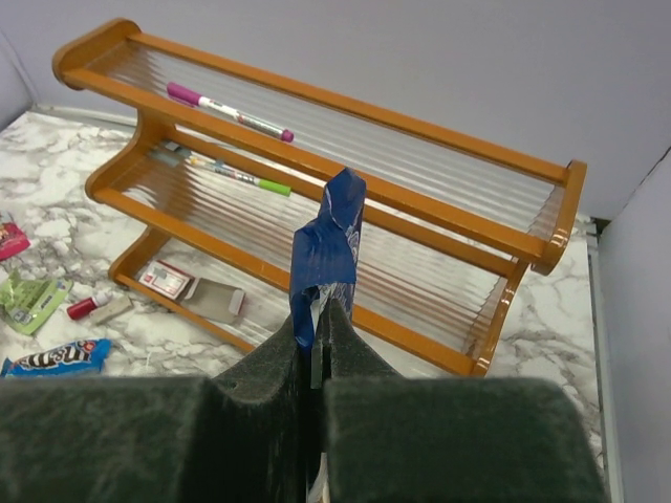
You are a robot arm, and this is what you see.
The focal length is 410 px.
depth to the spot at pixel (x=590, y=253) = 0.658 metres
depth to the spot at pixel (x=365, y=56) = 0.602 metres
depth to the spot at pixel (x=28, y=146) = 0.783 metres
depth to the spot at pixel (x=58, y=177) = 0.732 metres
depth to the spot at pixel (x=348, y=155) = 0.345 metres
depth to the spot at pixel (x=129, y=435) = 0.031 metres
